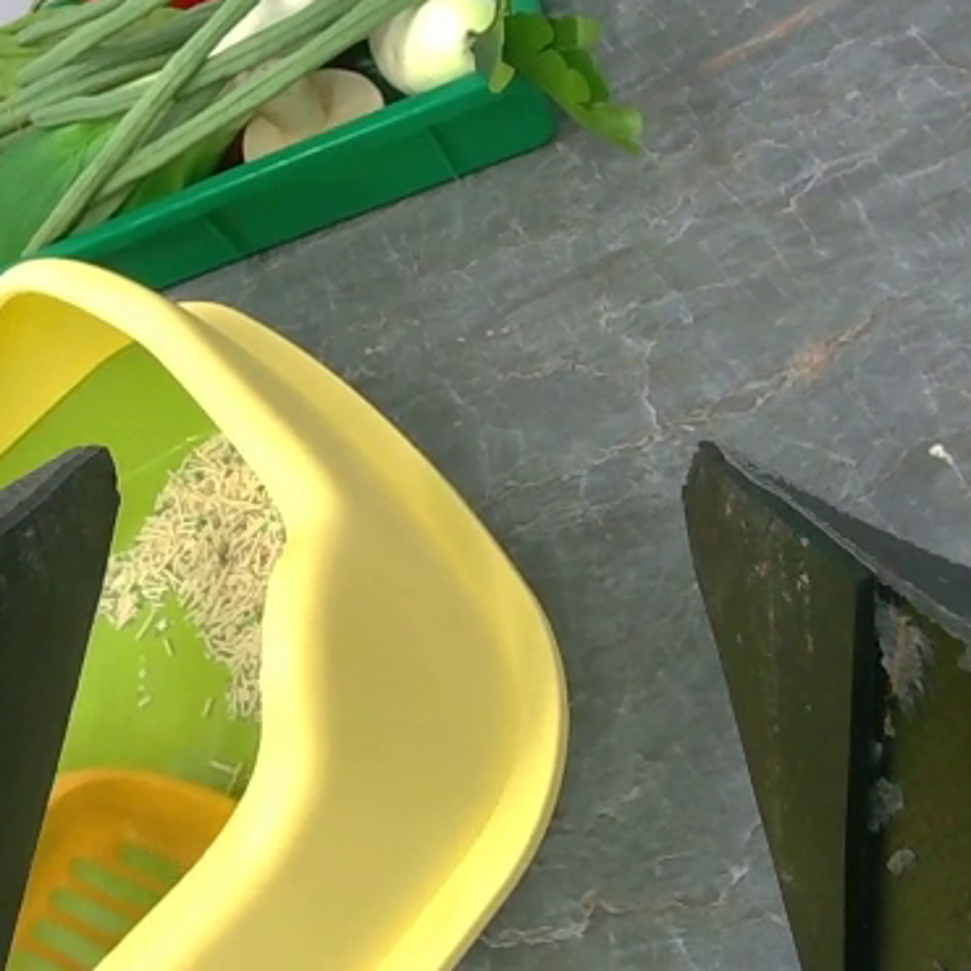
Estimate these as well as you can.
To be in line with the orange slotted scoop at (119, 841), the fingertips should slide 0.105 m left.
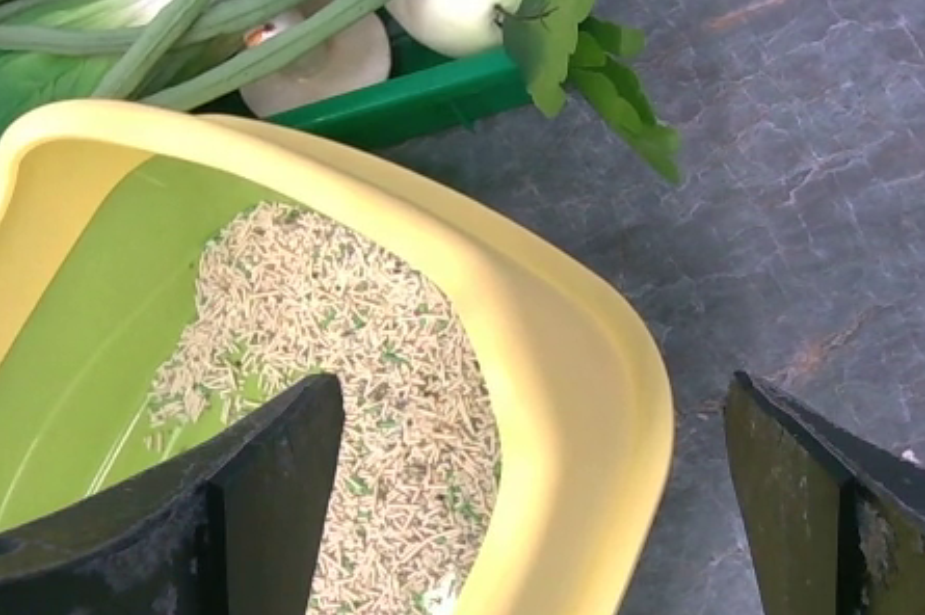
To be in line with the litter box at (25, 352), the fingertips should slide 0.217 m left.
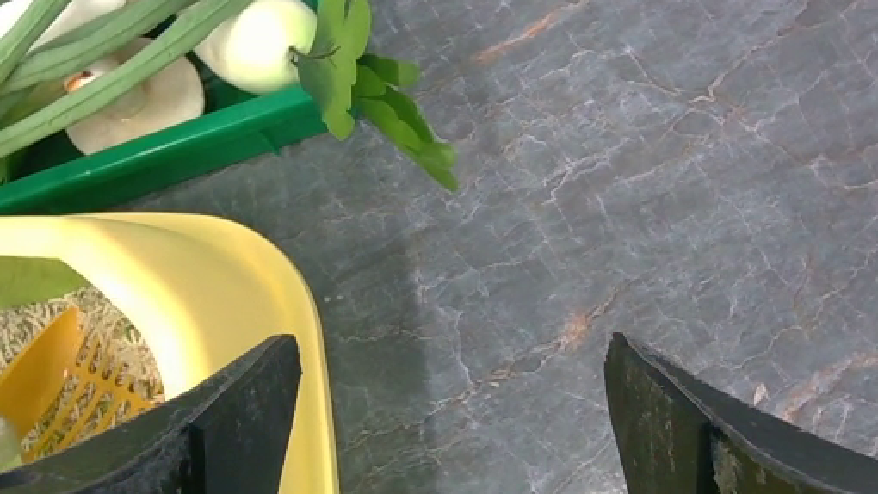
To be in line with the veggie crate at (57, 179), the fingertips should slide 0.196 m left.
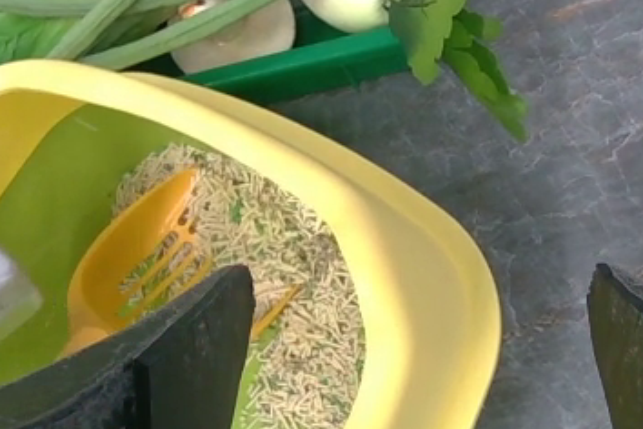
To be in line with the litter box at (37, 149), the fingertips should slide 0.187 m left.
